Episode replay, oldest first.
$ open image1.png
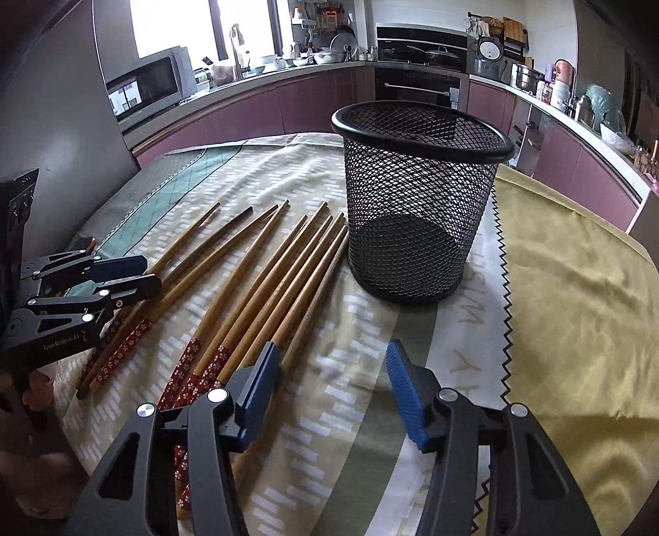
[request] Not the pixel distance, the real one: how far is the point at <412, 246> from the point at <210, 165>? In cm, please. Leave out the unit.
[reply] 33.6
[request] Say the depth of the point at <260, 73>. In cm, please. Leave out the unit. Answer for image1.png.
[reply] 122.9
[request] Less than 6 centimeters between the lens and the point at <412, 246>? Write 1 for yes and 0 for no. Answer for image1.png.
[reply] 0
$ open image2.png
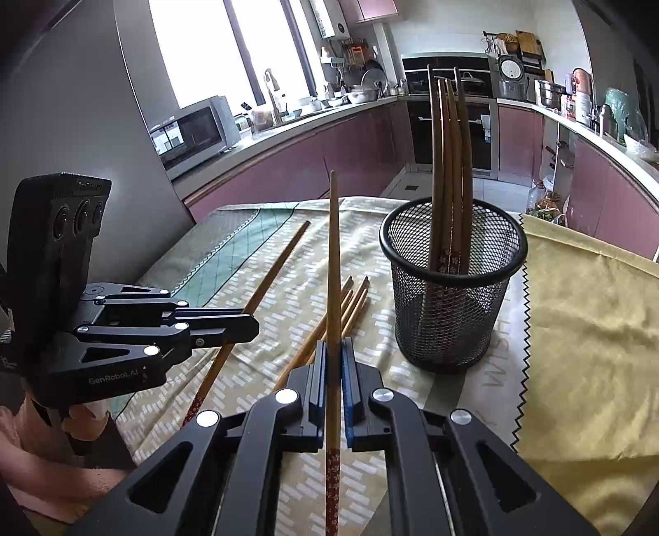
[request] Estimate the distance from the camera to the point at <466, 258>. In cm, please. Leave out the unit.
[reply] 14.7
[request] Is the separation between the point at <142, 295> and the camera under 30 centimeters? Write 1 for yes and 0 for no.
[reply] 1
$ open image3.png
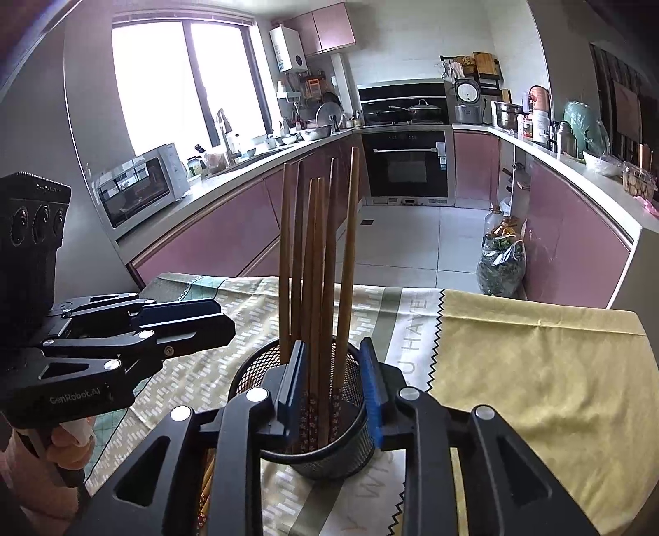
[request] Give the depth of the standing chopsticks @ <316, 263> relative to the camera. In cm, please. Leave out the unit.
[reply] 15.6
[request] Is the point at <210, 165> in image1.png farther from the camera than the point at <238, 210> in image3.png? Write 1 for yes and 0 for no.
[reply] 0
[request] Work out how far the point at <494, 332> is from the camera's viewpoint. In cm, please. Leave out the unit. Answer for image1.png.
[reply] 12.8
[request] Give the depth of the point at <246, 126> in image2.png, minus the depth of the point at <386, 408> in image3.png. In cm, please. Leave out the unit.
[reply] 119.1
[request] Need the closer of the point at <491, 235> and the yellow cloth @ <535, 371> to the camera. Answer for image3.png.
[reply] yellow cloth @ <535, 371>
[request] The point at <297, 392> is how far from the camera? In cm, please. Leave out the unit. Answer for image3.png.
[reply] 8.9
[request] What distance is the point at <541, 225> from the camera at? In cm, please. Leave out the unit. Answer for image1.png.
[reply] 18.3
